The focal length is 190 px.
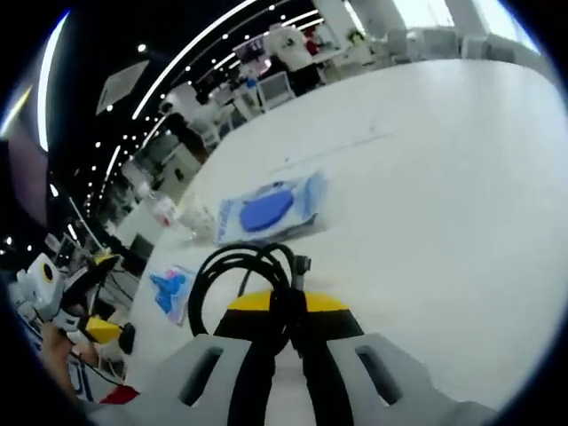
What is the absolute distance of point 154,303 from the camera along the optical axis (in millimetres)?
326

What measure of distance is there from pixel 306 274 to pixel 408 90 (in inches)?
21.62

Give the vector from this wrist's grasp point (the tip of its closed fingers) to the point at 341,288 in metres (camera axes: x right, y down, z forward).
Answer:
(0.044, 0.026, 0.048)

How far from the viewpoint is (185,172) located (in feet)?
13.96

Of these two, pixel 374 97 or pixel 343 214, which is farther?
pixel 374 97

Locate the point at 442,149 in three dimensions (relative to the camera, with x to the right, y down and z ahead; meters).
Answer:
(0.239, -0.093, 0.206)

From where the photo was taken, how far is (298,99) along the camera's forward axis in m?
0.78

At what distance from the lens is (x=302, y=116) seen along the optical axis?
57.6cm

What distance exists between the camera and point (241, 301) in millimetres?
89

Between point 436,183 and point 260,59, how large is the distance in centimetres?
329.8

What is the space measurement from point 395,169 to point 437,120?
17.7 cm

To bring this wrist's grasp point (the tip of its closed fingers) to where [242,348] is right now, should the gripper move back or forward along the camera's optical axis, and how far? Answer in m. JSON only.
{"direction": "back", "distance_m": 0.072}

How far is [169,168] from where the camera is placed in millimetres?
4189

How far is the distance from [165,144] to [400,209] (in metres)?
5.50

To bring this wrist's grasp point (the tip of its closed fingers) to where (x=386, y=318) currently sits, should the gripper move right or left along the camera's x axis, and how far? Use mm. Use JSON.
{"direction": "right", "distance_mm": 78}

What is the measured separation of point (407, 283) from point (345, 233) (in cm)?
9.7

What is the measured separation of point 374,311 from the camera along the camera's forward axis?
14.3 centimetres

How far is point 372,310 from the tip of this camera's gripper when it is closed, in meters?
0.08

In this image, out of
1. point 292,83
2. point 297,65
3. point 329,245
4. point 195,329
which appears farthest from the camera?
point 292,83

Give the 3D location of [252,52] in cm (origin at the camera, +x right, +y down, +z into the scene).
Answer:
(-56.5, -252.5, 220.5)

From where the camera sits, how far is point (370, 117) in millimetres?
363

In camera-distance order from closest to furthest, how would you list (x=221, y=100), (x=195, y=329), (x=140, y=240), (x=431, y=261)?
(x=195, y=329) < (x=431, y=261) < (x=140, y=240) < (x=221, y=100)

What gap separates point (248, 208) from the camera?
0.34m

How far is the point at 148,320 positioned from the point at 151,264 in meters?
0.22

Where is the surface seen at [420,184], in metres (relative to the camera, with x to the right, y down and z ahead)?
(0.173, -0.033, 0.199)

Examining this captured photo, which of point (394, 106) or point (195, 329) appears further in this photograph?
point (394, 106)
